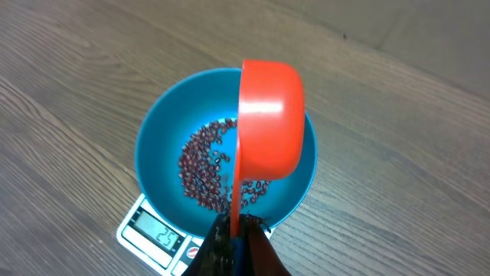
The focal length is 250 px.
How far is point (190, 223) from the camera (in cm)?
22.4
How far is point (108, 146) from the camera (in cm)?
33.9
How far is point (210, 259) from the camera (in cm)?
6.1
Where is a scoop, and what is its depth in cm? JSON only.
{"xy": [271, 98], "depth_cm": 10.5}
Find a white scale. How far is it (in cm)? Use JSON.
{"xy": [162, 245], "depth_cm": 27.6}
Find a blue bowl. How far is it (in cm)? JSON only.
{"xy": [200, 102], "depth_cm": 28.3}
